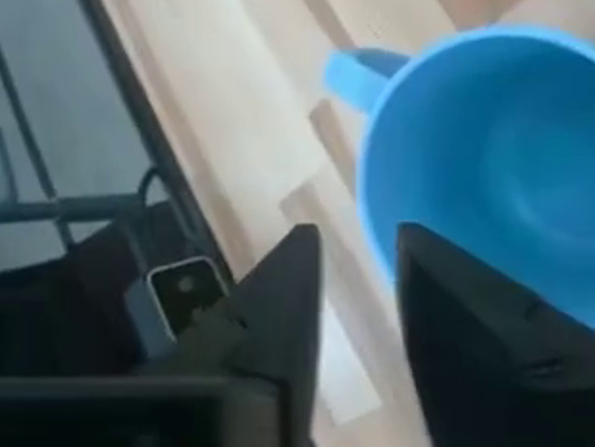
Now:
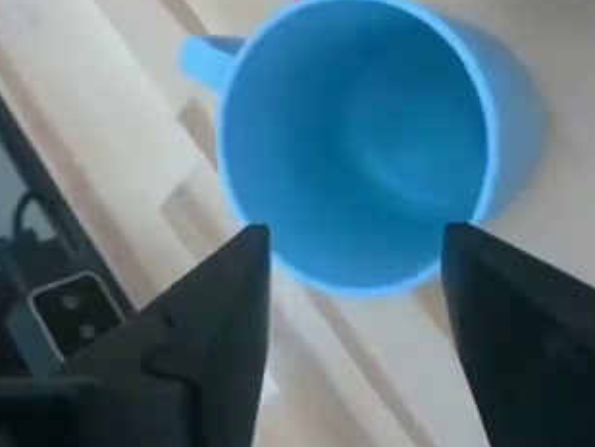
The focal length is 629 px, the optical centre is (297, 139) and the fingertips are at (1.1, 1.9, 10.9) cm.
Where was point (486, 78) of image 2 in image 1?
out of view
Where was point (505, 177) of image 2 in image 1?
out of view
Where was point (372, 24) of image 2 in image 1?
[537, 60]
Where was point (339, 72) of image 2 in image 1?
[490, 98]
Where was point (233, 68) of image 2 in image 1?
[384, 93]
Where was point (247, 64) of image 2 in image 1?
[398, 91]
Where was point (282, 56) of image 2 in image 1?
[435, 85]
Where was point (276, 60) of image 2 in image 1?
[428, 88]
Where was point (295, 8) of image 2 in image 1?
[455, 41]
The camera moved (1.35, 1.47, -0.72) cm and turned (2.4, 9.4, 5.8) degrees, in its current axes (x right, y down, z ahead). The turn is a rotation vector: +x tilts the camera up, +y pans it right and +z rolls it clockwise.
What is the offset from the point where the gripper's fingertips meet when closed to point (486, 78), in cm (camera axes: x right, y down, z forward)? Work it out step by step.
In image 1: out of view, so can't triangulate
Estimated depth ≈ 15.5 cm
Right of the camera = (x − centre x) × depth ÷ focal length = (486 − 297) × 15.5 ÷ 629 = 4.7 cm
Down from the camera = (y − centre y) × depth ÷ focal length = (78 − 139) × 15.5 ÷ 629 = -1.5 cm
Offset = (right, down, depth) − fingertips = (4.7, -1.5, 15.5) − (1.1, 1.9, 10.9) = (3.6, -3.4, 4.6) cm
Between the fingers? no
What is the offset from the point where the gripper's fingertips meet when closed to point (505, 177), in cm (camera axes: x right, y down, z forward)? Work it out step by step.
In image 1: out of view, so can't triangulate
Estimated depth ≈ 16.7 cm
Right of the camera = (x − centre x) × depth ÷ focal length = (505 − 297) × 16.7 ÷ 629 = 5.5 cm
Down from the camera = (y − centre y) × depth ÷ focal length = (177 − 139) × 16.7 ÷ 629 = 1.0 cm
Offset = (right, down, depth) − fingertips = (5.5, 1.0, 16.7) − (1.1, 1.9, 10.9) = (4.4, -0.9, 5.8) cm
Between the fingers? no
